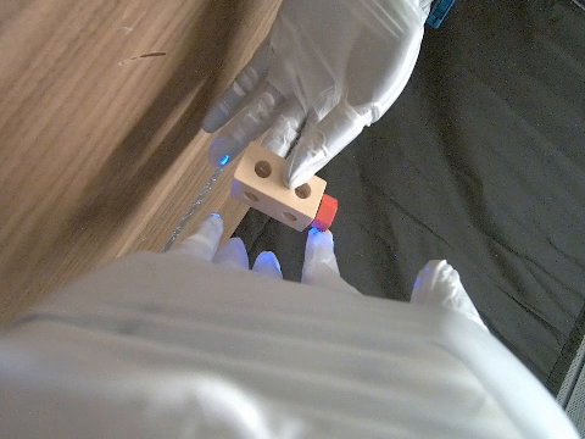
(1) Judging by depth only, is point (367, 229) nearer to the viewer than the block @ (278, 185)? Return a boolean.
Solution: False
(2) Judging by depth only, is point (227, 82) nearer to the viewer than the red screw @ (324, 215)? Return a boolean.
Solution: False
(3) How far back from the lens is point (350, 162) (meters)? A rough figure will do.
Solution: Approximately 0.67 m
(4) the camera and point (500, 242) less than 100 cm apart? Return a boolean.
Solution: True
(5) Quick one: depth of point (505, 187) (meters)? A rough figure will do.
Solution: Approximately 0.68 m
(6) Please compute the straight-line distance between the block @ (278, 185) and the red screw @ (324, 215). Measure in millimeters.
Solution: Approximately 37 mm
